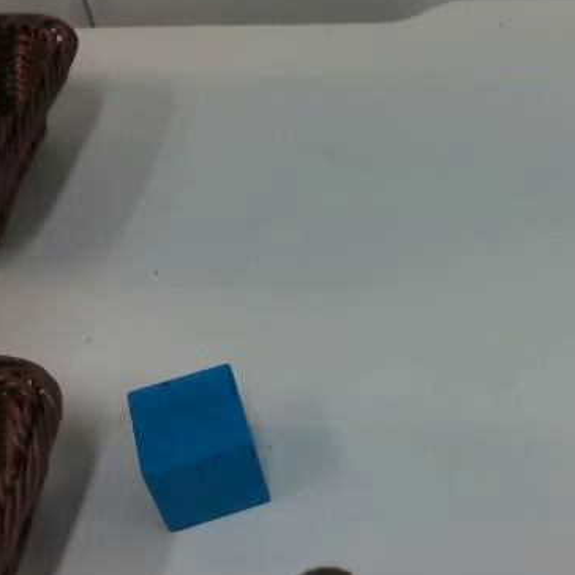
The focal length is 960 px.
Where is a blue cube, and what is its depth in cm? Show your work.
Position in the image: (199, 443)
Edge pixels: (173, 378), (216, 518)
Size in the image = sqrt((216 - 173)^2 + (518 - 378)^2) = 146 px
Actual size ≈ 6.8 cm
Distance = focal length * actual size / size in the image = 960 * 6.8 / 146 = 44.7 cm
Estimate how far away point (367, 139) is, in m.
0.627
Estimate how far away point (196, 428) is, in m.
0.424
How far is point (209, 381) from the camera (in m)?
0.441
